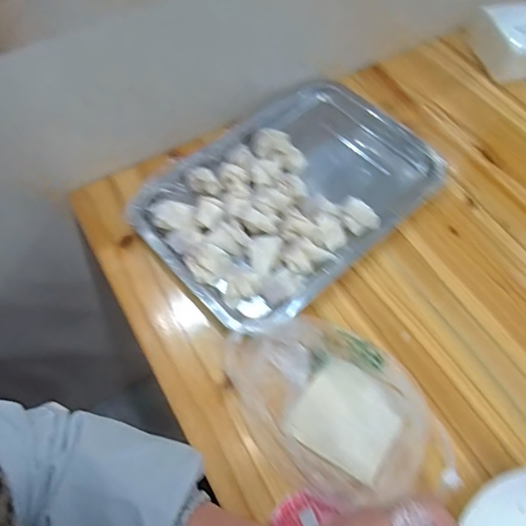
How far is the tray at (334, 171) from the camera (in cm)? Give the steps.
Edges: (183, 284), (381, 110)
True span ≈ 27.9 cm
Span in pixels = √((381 - 183)² + (284 - 110)²) = 264 px
Focal length ≈ 470 px
Depth = focal length · true span / span in pixels = 470 · 27.9 / 264 = 49.7 cm
